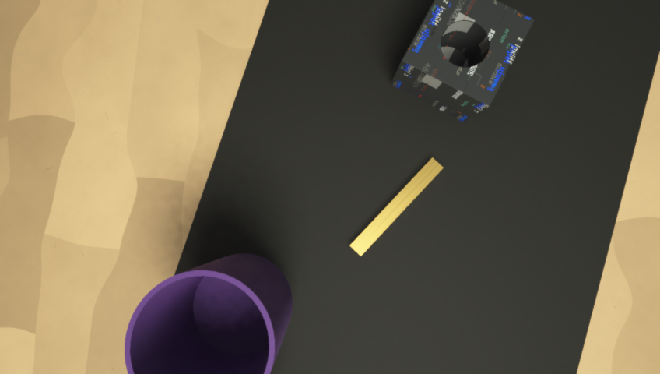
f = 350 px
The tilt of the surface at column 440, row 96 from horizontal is 90 degrees.
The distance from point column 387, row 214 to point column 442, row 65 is 0.11 m.
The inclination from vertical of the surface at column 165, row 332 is 0 degrees.
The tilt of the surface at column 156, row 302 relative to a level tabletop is 90 degrees.
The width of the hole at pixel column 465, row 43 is 0.03 m.
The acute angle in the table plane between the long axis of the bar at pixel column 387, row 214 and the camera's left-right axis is 46 degrees.
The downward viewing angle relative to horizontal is 86 degrees.
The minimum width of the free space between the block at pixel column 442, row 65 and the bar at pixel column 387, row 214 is 0.04 m.
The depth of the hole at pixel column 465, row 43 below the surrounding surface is 0.04 m.
